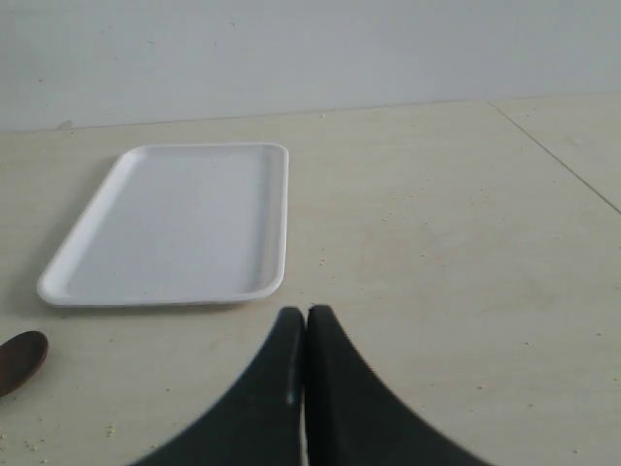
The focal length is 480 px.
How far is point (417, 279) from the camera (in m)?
0.391
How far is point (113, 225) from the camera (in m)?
0.457
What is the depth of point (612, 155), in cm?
55.7
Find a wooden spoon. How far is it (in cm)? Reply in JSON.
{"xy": [24, 351], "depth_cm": 32.2}
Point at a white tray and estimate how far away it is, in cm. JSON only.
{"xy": [181, 225], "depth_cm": 45.6}
